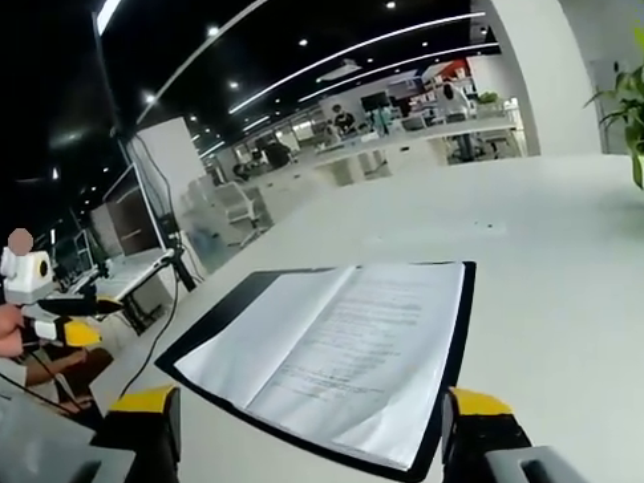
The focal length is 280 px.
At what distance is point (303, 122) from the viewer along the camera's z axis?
5304 mm

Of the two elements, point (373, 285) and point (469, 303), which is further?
point (373, 285)

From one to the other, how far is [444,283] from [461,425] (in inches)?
11.28

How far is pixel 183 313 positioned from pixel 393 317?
493 mm

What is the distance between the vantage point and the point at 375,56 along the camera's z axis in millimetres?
4750

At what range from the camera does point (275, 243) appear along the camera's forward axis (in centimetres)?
81.1

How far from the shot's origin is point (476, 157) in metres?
3.796

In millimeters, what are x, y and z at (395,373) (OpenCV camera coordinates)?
(73, 126, 243)

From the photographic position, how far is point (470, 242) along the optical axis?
0.437 meters

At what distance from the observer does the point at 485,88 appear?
4906mm

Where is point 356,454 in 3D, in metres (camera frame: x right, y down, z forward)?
(0.031, 0.169, 0.177)

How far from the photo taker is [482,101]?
405.7cm

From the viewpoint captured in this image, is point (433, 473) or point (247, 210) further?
point (247, 210)

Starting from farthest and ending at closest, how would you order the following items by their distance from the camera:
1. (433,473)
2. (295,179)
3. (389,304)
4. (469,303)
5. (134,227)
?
(295,179) > (134,227) > (389,304) > (469,303) > (433,473)

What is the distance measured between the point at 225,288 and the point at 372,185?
69.2 centimetres

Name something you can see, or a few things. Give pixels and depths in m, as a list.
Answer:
- folder [454,348]: 0.253 m

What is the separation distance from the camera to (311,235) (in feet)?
2.486

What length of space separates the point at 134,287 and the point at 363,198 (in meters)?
0.728
